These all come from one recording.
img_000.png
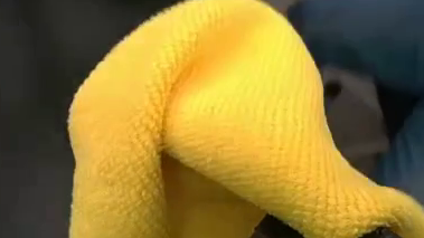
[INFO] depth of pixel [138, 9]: 43.6 centimeters
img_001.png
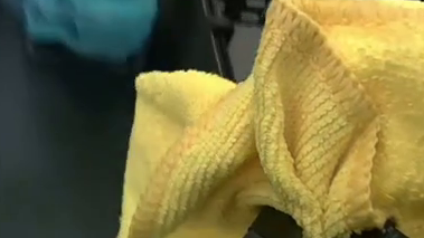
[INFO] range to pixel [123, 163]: 45.7 centimeters
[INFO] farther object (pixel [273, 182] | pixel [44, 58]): pixel [44, 58]
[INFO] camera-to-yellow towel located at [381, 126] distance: 7.9 centimeters
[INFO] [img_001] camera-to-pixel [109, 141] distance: 46.9 centimeters
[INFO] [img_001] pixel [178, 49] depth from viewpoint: 57.8 centimeters
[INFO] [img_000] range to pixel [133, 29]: 42.3 centimeters
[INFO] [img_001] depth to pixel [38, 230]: 39.8 centimeters
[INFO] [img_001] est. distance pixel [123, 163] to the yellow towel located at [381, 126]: 40.7 centimeters
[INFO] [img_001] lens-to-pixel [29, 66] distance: 50.3 centimeters
